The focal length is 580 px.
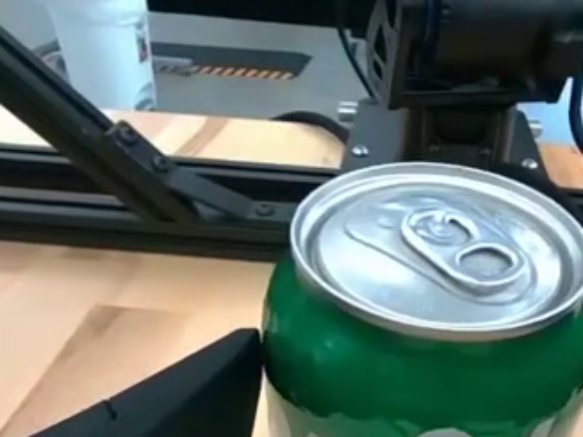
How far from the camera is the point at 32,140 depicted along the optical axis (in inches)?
17.27

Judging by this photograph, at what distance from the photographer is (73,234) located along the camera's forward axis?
1.073 feet

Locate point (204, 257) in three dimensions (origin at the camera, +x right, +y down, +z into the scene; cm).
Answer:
(-4.4, 2.1, 31.6)

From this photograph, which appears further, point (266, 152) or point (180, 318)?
point (266, 152)

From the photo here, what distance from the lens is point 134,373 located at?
0.246 metres

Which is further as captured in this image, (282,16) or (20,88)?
(282,16)

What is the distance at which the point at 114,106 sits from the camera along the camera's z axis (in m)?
2.510

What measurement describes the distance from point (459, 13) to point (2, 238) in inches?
10.28

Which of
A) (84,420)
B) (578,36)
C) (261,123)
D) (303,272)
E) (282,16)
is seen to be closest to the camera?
(84,420)

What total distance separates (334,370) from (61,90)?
9.79 inches

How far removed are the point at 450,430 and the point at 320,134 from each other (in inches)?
14.82

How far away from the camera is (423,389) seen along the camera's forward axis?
0.277 feet

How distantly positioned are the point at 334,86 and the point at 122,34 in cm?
99.5

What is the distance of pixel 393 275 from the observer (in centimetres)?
9.4

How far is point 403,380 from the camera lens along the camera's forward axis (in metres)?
0.085

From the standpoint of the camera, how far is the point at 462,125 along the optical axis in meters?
0.262

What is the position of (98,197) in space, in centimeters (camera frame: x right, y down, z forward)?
(-10.1, -1.1, 33.5)

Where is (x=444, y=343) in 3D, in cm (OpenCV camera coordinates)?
(2.3, 1.9, 8.4)

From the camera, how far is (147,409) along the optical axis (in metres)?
0.075

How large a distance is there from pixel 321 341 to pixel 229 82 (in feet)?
9.693

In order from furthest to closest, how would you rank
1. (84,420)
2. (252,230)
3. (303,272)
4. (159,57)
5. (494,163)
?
(159,57), (252,230), (494,163), (303,272), (84,420)

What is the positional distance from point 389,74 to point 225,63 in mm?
3074

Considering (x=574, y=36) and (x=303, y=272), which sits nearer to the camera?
(x=303, y=272)
